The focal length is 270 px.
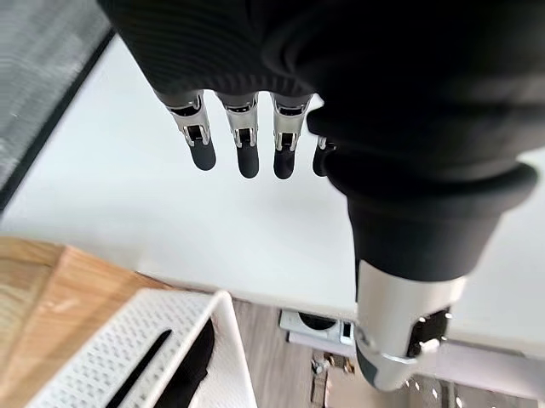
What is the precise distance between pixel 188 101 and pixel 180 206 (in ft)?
1.146

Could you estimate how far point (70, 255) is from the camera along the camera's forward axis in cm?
33.1

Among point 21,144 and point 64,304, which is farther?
point 21,144

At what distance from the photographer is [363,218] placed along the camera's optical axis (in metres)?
0.069

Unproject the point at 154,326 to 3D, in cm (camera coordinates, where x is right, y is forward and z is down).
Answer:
(-15.4, 33.3, 13.4)

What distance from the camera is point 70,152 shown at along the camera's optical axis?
530 mm

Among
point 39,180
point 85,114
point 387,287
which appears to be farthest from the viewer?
point 85,114

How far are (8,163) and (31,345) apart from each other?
413mm

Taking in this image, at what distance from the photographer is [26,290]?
0.327 m

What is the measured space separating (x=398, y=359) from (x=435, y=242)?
49 millimetres

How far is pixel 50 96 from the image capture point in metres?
0.571

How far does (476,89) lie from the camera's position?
43mm

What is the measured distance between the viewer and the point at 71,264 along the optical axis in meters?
0.332

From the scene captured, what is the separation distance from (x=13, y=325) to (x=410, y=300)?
43.0 cm

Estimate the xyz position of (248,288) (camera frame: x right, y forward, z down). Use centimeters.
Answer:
(-4.3, 37.6, 9.8)

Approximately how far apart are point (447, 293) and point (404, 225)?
0.026 metres

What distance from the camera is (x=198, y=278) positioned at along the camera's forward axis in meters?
0.393

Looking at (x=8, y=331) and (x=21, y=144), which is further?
(x=21, y=144)

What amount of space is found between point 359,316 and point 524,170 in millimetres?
62

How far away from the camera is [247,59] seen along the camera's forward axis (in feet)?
0.226

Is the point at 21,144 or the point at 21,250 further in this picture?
the point at 21,144

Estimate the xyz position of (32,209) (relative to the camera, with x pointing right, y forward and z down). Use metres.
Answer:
(-0.451, 0.489, -0.018)

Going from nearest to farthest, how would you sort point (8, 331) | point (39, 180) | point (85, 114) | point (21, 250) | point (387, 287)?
point (387, 287), point (8, 331), point (21, 250), point (39, 180), point (85, 114)
